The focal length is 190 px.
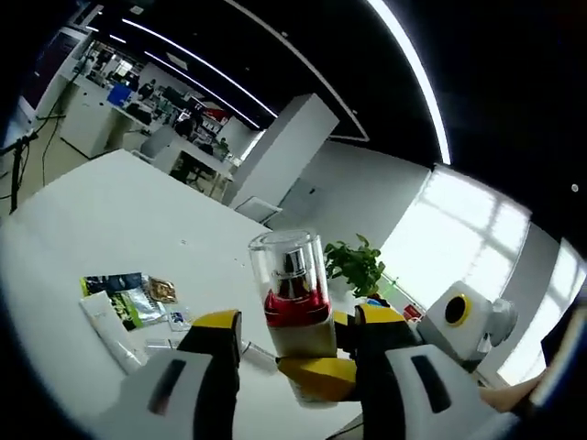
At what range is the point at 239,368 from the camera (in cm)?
26.9

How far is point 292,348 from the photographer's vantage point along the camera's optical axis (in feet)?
0.31

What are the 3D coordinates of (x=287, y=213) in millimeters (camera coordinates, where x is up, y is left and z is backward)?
(123, 206, -3998)

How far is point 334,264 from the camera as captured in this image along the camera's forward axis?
103.1cm

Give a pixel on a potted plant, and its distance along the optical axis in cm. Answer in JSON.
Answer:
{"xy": [355, 264], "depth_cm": 95.6}

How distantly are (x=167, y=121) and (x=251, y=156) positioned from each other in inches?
141.17

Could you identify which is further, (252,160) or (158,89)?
(158,89)

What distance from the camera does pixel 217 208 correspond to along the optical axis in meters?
1.00

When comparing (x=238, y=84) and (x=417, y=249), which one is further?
(x=238, y=84)

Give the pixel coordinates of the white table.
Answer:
[101,212]

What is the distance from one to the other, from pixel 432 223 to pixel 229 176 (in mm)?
2819

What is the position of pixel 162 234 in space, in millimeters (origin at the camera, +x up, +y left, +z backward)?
(-44, 395, -468)

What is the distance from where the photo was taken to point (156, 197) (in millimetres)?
602

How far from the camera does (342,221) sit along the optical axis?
10.096 ft

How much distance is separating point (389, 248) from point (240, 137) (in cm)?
544.8

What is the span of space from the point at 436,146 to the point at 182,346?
3277 millimetres

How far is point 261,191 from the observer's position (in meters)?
3.05

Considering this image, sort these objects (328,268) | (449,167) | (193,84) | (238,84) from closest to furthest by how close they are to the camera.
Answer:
(328,268), (449,167), (238,84), (193,84)

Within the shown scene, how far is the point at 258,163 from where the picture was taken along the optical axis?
9.167 feet
